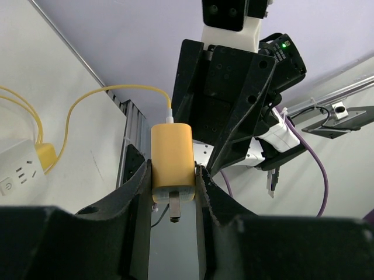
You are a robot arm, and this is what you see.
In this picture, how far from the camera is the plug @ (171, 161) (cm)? 13.7 cm
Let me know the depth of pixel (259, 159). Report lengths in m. 0.542 m
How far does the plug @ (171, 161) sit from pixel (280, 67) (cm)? 21.1 cm
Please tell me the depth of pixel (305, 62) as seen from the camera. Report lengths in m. 0.745 m
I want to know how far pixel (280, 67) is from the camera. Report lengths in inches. 10.8 in
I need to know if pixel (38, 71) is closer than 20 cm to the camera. no
